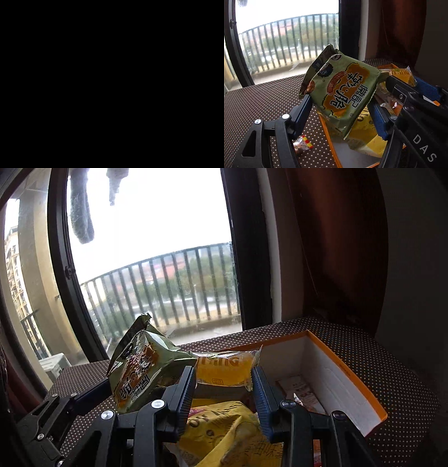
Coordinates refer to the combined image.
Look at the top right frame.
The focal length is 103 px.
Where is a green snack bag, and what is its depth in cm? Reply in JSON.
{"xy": [343, 89], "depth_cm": 10.7}
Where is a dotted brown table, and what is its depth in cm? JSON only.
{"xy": [260, 104], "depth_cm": 29.8}
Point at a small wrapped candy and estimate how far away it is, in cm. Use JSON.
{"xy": [303, 145], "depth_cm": 20.0}
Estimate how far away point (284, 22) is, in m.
0.49
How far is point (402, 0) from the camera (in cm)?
35.7
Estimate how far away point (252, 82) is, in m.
0.53
